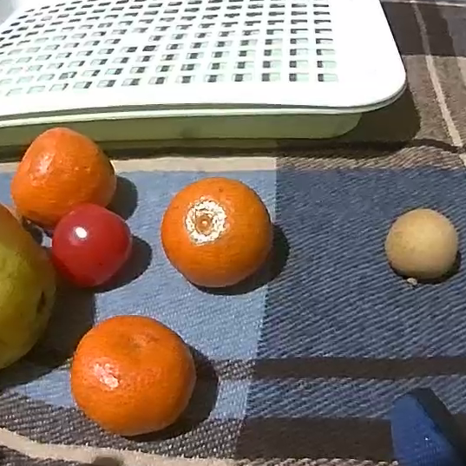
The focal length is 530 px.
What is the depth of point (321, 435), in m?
0.150
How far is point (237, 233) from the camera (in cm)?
17.9
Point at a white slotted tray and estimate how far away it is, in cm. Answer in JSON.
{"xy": [200, 44], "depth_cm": 32.4}
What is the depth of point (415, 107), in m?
0.260
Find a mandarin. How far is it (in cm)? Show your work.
Location: (133, 373)
Edge pixels: (75, 353), (189, 398)
Apparent size = sqrt((189 - 75)^2 + (398 - 353)^2) = 123 px
True size: about 3.5 cm
Depth = focal length * true size / apparent size = 530 * 3.5 / 123 = 15.1 cm
